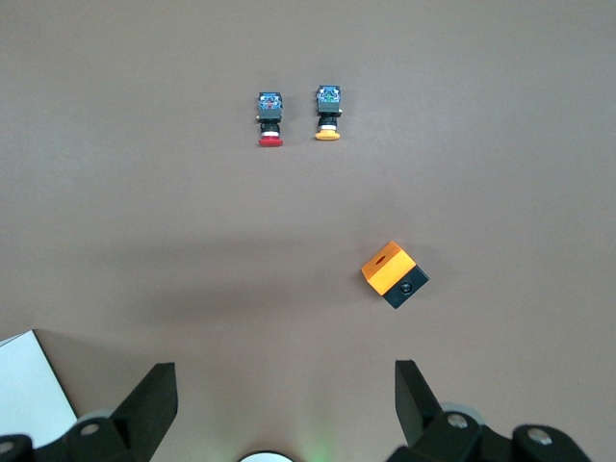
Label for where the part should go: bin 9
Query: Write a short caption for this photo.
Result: A robot gripper hovers above a few small parts spread out on a plain surface.
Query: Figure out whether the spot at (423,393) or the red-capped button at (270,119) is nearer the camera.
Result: spot at (423,393)
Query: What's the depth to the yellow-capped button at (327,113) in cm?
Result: 57.7
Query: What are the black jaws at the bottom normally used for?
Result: They are normally used for gripping and picking up objects.
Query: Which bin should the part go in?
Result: The part should go in bin 9.
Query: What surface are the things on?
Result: They are on a plain, smooth, grey-beige surface.
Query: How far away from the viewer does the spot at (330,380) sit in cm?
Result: 67.4
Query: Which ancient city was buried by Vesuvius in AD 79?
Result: Pompeii
